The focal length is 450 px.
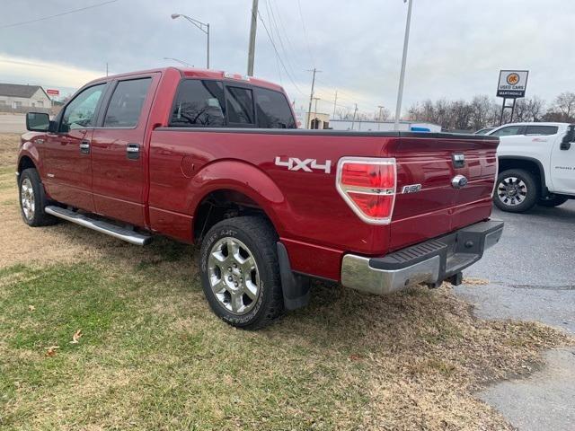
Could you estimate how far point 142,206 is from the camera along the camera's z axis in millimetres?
4012

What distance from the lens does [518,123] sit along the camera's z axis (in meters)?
9.48

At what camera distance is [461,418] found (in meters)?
2.47

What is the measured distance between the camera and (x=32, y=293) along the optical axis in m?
3.80

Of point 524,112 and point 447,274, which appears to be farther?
point 524,112

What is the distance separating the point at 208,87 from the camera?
428 cm

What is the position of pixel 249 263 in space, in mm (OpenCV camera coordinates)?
(-272, 342, 3186)

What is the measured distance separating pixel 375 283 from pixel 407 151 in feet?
2.56

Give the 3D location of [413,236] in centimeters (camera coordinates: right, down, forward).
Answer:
(80, 13, 284)

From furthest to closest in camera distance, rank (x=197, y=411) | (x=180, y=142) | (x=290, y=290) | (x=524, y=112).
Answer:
1. (x=524, y=112)
2. (x=180, y=142)
3. (x=290, y=290)
4. (x=197, y=411)

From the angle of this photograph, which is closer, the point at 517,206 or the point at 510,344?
the point at 510,344

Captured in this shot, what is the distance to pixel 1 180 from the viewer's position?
10.4 meters

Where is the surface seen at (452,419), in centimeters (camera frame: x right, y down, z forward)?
(90, 112, 246)

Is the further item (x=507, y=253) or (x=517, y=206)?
(x=517, y=206)

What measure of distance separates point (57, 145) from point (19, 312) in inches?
92.0

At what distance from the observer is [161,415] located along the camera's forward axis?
7.83ft

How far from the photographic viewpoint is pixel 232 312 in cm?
335

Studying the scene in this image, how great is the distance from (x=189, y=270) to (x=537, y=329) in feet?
10.5

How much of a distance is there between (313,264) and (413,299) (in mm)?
1675

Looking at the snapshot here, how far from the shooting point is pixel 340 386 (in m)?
2.71

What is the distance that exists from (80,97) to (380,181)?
4.19 m

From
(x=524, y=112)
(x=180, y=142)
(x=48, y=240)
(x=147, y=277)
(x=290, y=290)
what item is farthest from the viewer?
(x=524, y=112)

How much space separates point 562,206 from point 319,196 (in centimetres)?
923
